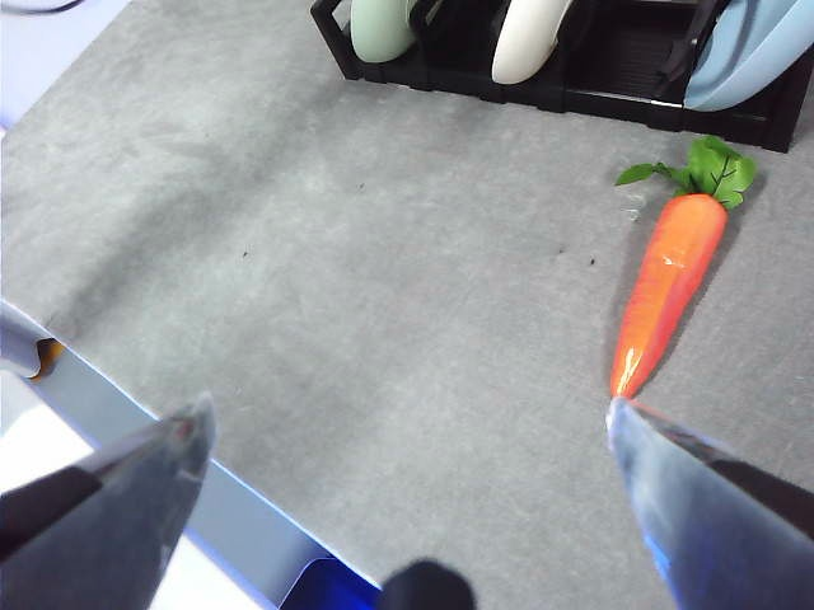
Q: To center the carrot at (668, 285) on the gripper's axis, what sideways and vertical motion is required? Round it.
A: right: 15cm, down: 4cm
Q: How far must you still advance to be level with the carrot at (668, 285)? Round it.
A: 21cm
